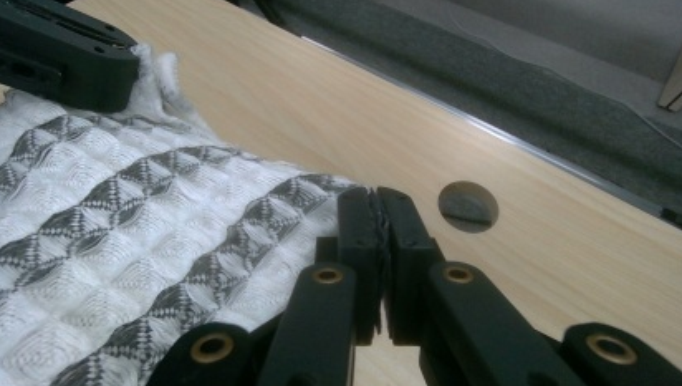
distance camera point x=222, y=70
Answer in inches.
about 15.4 in
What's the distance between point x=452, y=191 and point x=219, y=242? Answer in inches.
about 10.0 in
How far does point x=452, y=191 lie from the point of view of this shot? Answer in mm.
about 316 mm
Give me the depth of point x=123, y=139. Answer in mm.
about 116 mm
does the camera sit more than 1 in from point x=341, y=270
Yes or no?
yes
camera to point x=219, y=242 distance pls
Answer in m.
about 0.099 m
